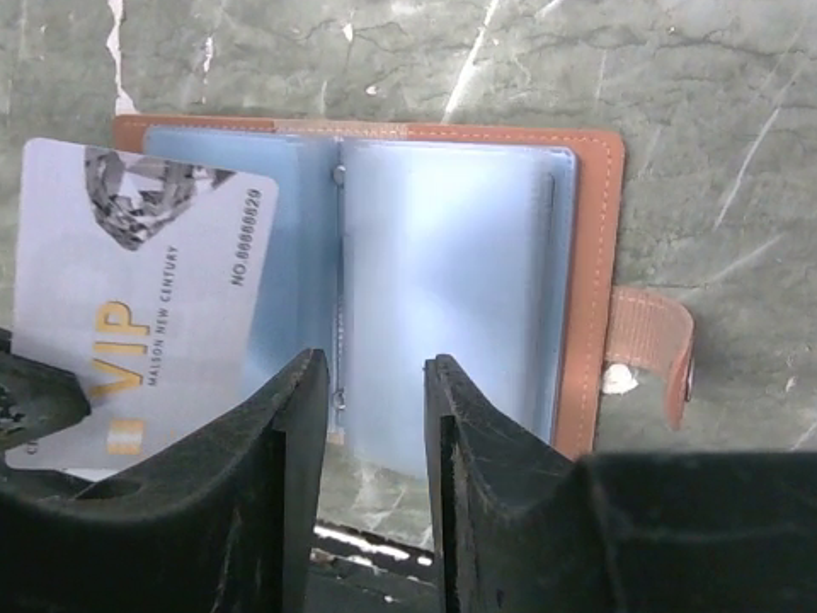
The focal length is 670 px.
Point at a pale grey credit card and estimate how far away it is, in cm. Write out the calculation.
Position in the image: (135, 310)
Endpoints: (14, 301), (249, 334)
Size in pixels = √((249 − 14)² + (334 − 301)²) = 237 px
Real size ≈ 5.3 cm
Depth = focal length × real size / size in pixels = 670 × 5.3 / 237 = 15.0 cm
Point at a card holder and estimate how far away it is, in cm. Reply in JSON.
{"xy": [465, 283], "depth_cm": 18.6}
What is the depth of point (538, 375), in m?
0.191
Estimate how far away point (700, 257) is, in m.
0.174
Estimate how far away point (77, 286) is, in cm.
15.1
